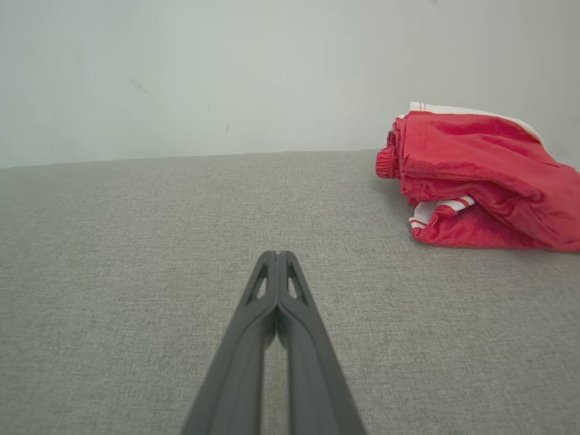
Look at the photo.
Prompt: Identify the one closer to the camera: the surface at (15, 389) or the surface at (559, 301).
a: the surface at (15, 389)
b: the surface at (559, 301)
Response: a

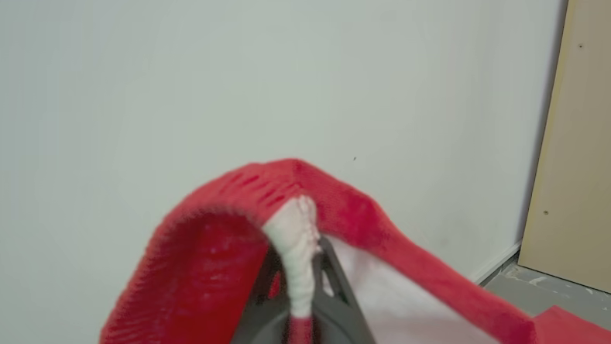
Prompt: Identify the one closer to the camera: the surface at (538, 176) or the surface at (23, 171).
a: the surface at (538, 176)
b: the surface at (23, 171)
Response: b

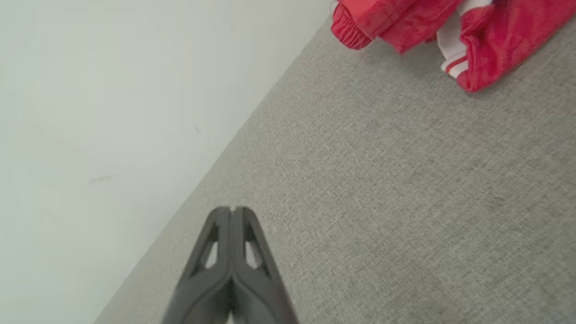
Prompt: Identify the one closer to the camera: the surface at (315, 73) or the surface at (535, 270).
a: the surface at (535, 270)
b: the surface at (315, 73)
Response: a

